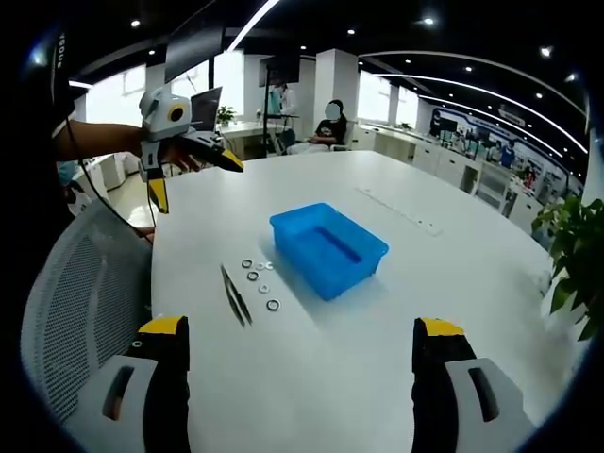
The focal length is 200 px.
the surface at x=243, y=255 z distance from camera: 0.33 m
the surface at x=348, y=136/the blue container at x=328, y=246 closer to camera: the blue container at x=328, y=246
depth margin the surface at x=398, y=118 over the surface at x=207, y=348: 4.57 m
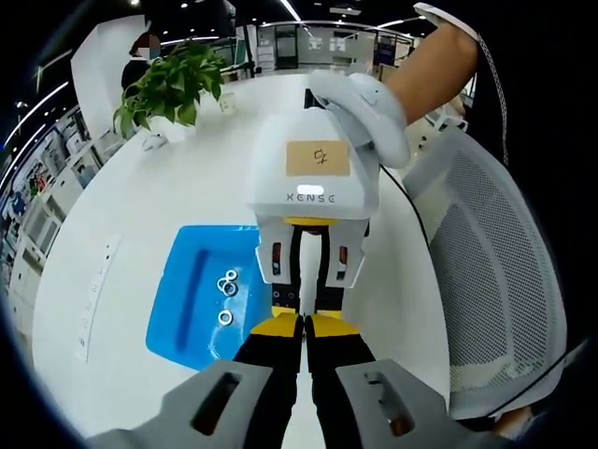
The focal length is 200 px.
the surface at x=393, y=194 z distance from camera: 0.33 m
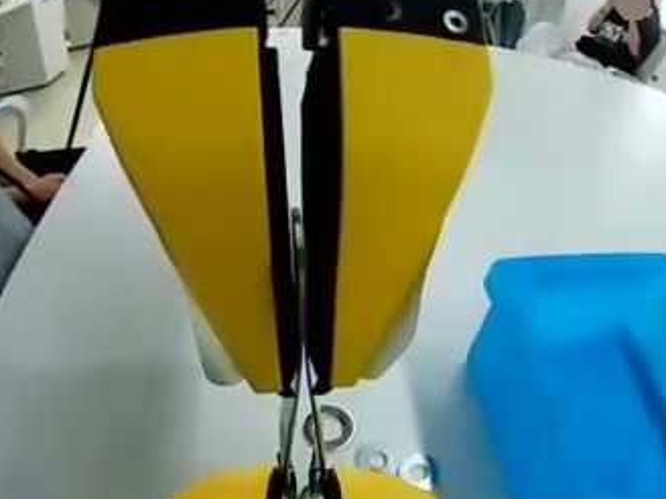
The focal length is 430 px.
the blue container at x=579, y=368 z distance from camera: 0.17 m
